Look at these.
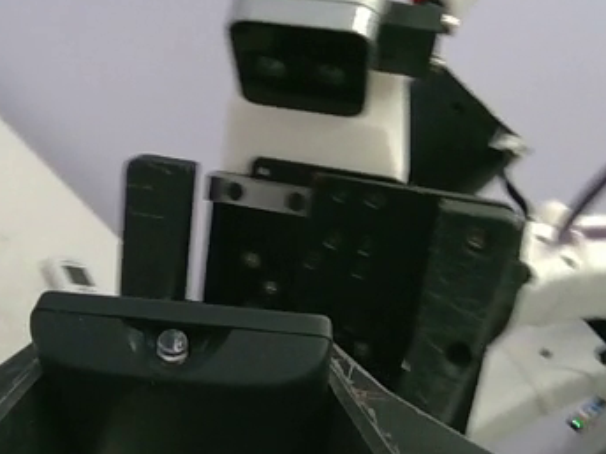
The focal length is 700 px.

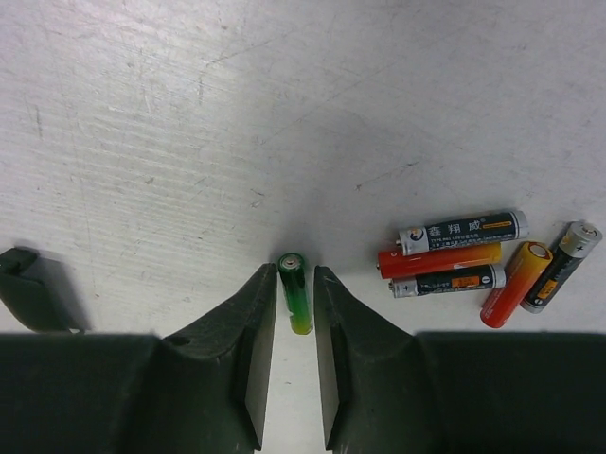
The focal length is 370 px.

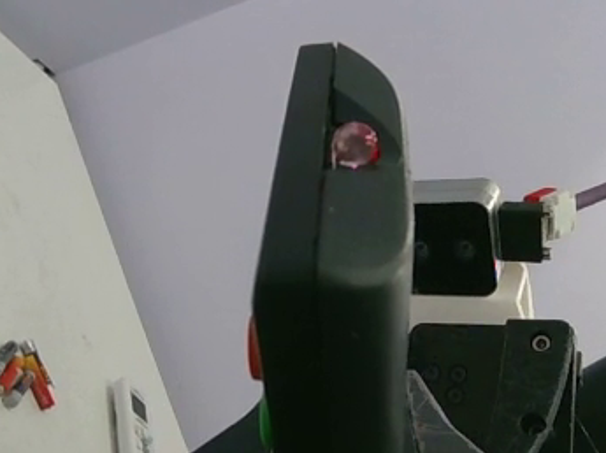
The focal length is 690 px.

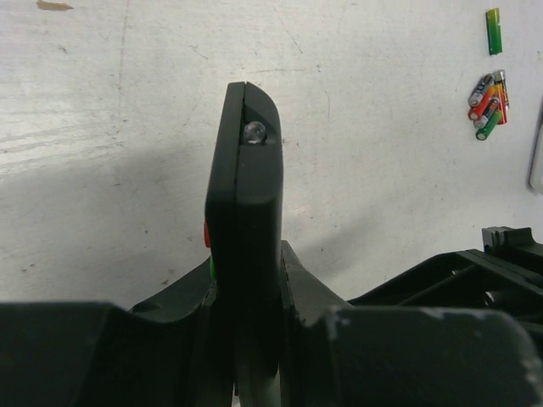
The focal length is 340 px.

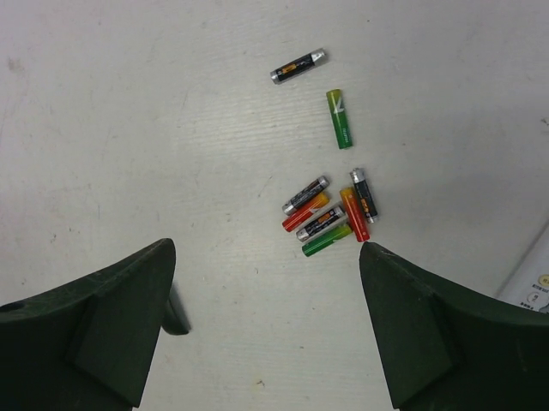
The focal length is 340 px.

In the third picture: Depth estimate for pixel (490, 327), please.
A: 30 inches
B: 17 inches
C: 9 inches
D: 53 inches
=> C: 9 inches
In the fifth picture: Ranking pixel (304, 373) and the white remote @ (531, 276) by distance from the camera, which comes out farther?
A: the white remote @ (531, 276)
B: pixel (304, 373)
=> B: pixel (304, 373)
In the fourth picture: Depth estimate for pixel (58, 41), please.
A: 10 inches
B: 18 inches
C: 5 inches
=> C: 5 inches
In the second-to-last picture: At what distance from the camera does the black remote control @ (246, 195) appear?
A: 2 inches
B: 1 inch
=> A: 2 inches
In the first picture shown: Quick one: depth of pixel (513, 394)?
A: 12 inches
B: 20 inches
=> B: 20 inches
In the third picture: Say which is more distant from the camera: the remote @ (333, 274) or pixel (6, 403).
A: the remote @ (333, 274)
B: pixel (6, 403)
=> B: pixel (6, 403)
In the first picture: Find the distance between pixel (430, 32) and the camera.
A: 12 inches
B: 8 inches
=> B: 8 inches
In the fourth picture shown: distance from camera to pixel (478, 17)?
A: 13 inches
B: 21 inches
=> A: 13 inches
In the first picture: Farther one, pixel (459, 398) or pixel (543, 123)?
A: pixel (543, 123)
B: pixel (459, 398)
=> A: pixel (543, 123)
